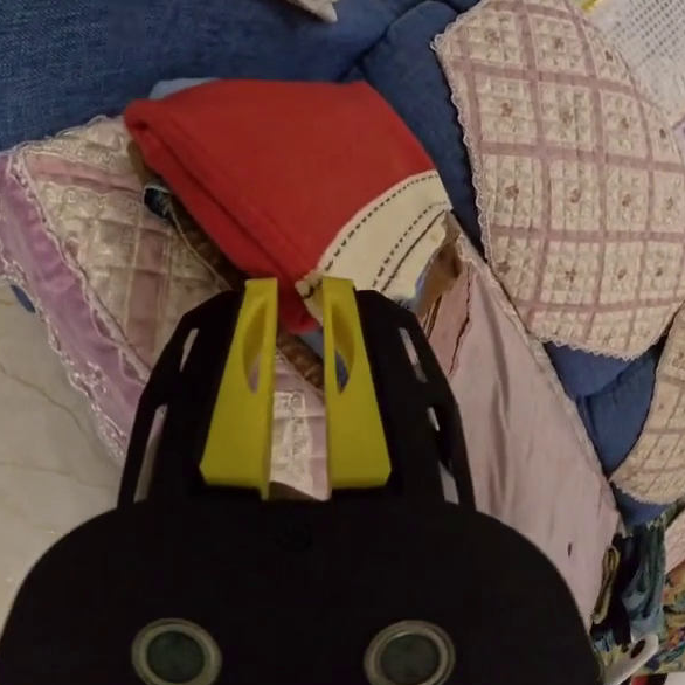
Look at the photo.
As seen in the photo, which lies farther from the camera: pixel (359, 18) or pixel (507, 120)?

Pixel (507, 120), by depth.

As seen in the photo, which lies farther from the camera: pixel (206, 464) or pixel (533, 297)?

Pixel (533, 297), by depth.

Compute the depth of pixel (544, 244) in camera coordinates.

0.661 metres, roughly.

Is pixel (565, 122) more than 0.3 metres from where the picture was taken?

Yep.

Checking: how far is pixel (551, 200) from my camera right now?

Looks like 0.611 metres.

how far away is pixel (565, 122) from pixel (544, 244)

I'd say 0.287 metres.

